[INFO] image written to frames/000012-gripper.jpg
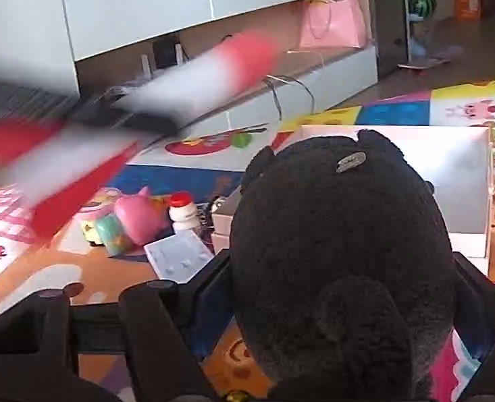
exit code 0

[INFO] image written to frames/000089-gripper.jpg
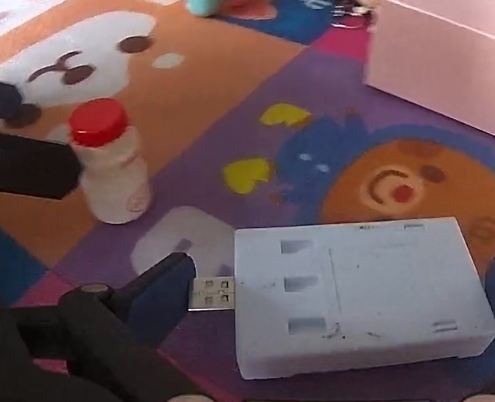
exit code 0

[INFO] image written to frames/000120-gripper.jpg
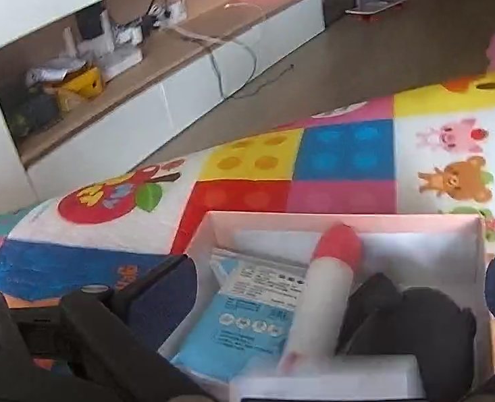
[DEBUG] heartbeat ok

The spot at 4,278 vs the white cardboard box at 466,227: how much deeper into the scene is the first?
147 millimeters, approximately.

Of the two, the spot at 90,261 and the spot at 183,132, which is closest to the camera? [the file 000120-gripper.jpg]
The nearer one is the spot at 90,261.

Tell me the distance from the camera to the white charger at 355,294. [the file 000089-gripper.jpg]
The camera is 127 millimeters from the white charger at 355,294.

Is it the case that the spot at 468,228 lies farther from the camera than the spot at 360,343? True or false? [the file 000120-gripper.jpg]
True

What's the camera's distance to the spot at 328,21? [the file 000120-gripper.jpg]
It's 2385 millimeters away.

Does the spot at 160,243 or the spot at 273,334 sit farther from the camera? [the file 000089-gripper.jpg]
The spot at 160,243 sits farther back.

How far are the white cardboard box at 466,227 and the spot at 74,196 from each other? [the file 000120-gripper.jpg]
roughly 411 millimeters

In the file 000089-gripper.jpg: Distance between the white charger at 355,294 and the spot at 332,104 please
Best guess: 137 millimeters.

